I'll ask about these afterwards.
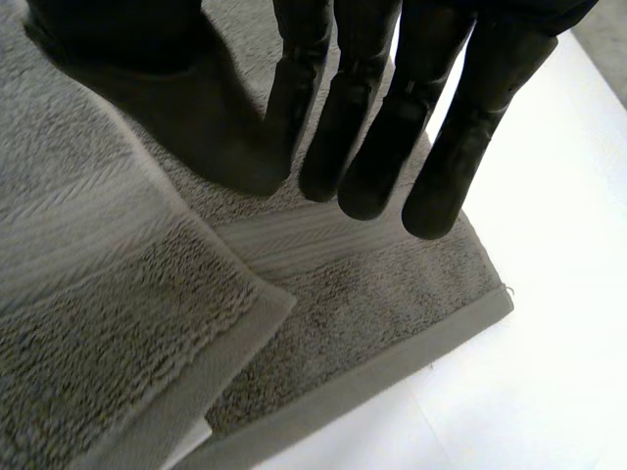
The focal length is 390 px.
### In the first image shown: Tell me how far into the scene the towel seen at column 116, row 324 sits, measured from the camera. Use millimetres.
156 mm

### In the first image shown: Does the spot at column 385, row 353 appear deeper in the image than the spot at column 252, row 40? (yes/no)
No

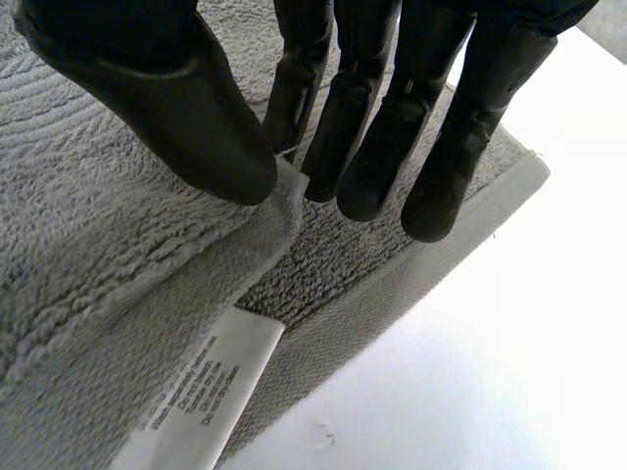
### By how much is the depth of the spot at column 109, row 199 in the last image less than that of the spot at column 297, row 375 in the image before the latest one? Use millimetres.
62 mm

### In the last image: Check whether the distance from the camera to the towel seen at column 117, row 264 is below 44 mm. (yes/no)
No

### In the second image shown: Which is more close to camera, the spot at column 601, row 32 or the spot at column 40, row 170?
The spot at column 40, row 170

